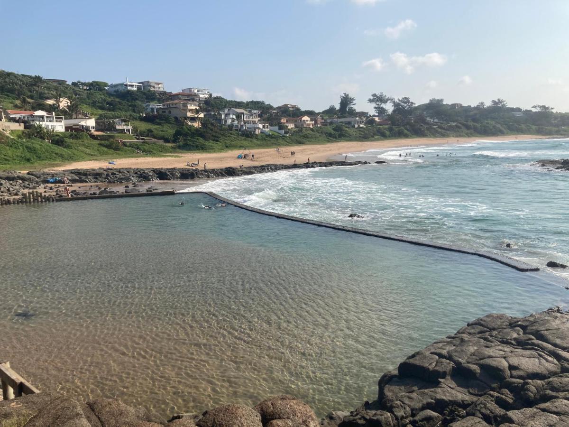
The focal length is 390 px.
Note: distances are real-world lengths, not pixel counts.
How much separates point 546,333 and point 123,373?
981cm

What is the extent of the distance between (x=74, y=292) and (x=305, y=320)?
830 cm

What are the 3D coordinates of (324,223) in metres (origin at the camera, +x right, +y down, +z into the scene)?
(2.35, 0.60, 23.02)

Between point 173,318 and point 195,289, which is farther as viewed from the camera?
point 195,289

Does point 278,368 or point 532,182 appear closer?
point 278,368

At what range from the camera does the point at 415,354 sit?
345 inches

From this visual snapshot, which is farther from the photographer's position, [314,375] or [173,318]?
[173,318]

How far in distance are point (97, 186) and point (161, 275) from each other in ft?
93.9

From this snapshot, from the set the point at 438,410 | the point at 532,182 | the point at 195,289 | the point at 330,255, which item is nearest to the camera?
the point at 438,410

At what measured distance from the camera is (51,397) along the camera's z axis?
596 centimetres

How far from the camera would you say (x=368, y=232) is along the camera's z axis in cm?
2072

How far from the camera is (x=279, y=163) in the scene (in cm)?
6122

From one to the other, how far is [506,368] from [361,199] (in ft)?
84.2

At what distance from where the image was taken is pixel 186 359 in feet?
31.3

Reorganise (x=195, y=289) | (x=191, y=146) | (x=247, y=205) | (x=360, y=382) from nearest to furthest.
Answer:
(x=360, y=382) → (x=195, y=289) → (x=247, y=205) → (x=191, y=146)

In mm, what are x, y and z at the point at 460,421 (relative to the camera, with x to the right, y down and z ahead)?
(2965, 3499, 6531)

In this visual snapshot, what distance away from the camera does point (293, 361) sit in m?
9.47

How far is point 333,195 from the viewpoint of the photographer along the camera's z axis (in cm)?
3478

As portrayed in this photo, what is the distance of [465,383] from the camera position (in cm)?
766

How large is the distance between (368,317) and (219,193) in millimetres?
26470

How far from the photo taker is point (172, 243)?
19.9 m

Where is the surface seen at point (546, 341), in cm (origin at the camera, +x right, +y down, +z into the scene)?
(584, 285, 865)

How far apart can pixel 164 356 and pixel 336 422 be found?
4682mm
